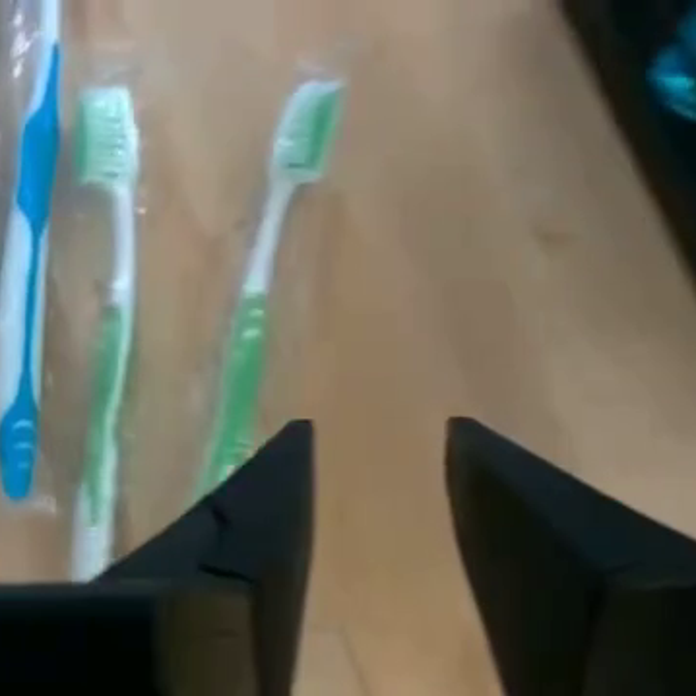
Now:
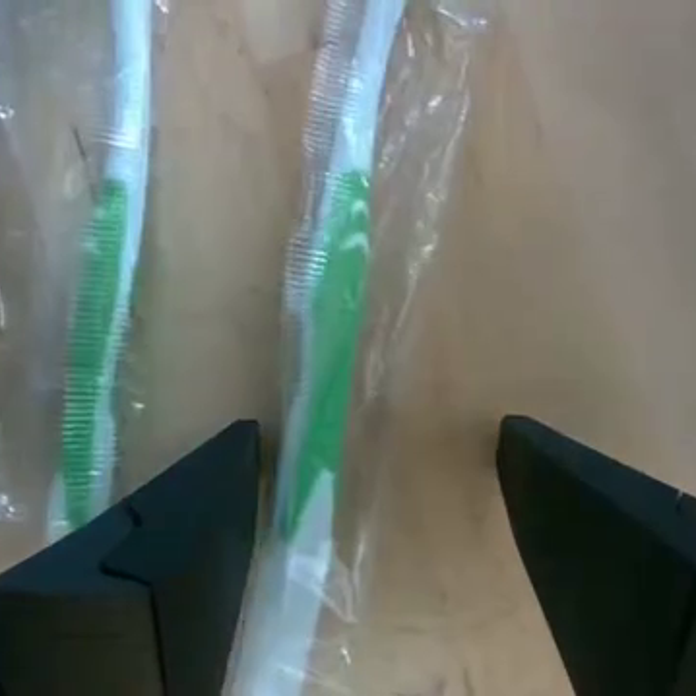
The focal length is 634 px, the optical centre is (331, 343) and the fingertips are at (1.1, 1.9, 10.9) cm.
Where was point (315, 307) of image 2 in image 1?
[229, 373]
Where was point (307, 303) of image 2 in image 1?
[222, 369]
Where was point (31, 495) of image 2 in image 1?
[65, 496]
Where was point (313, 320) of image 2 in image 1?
[228, 381]
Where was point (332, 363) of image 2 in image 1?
[238, 403]
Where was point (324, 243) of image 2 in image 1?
[236, 333]
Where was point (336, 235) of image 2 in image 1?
[242, 329]
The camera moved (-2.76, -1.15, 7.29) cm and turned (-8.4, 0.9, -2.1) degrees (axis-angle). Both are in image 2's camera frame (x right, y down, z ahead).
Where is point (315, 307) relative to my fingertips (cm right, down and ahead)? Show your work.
Same point in image 1: (229, 373)
Lens distortion: small
Corrected for the turn = (229, 373) rotated by (8.4, -0.9, 2.1) degrees = (219, 276)
Shift in x = 219 - 315 = -96 px
Pixels from centre = 219 - 331 = -112 px
Depth = (focal length × move right - pixels from centre × move ahead) / shift = (634 × (-2.76) - (-112) × 7.29) / (-96) = (-1749.84 - (-816.48)) / (-96) = -933.36 / (-96) = 9.7 cm
Right of the camera = (x - centre x) × depth / focal length = (315 - 331) × 9.7 / 634 = -0.2 cm
Down from the camera = (y - centre y) × depth / focal length = (307 - 343) × 9.7 / 634 = -0.6 cm
From the fingertips = (right, down, depth) - fingertips = (-0.2, -0.6, 9.7) - (1.1, 1.9, 10.9) = (-1.3, -2.5, -1.2) cm
Between the fingers? no
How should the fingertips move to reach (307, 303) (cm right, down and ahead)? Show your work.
Same point in image 1: (222, 369)
Lens distortion: small
Corrected for the turn = (222, 369) rotated by (8.4, -0.9, 2.1) degrees = (212, 272)
Shift in x = 212 - 307 = -95 px
Pixels from centre = 212 - 331 = -119 px
Depth = (focal length × move right - pixels from centre × move ahead) / shift = (634 × (-2.76) - (-119) × 7.29) / (-95) = (-1749.84 - (-867.51)) / (-95) = -882.33 / (-95) = 9.3 cm
Right of the camera = (x - centre x) × depth / focal length = (307 - 331) × 9.3 / 634 = -0.4 cm
Down from the camera = (y - centre y) × depth / focal length = (303 - 343) × 9.3 / 634 = -0.6 cm
From the fingertips = (right, down, depth) - fingertips = (-0.4, -0.6, 9.3) - (1.1, 1.9, 10.9) = (-1.5, -2.5, -1.6) cm
Between the fingers? no
